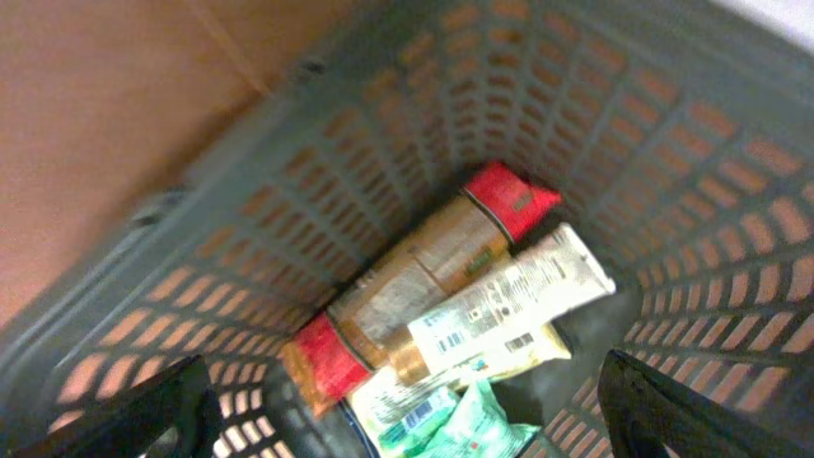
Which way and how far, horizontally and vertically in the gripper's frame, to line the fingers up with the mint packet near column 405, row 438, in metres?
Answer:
To line the gripper up with the mint packet near column 405, row 438 in its own frame, it should move 0.003 metres left and 0.266 metres down.
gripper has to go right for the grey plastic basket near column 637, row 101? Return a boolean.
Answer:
True
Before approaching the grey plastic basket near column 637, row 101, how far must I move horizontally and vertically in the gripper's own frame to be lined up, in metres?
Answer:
Move the gripper 0.142 metres right and 0.032 metres up.
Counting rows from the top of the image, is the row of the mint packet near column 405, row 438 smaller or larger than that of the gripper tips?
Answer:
The row number is larger for the mint packet near column 405, row 438.
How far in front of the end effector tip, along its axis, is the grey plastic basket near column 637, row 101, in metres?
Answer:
About 0.192 metres along the axis.
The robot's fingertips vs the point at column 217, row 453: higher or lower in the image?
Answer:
In the image, the robot's fingertips appear higher than the point at column 217, row 453.
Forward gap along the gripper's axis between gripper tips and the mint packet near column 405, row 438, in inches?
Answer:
About 7.2 inches, forward only.
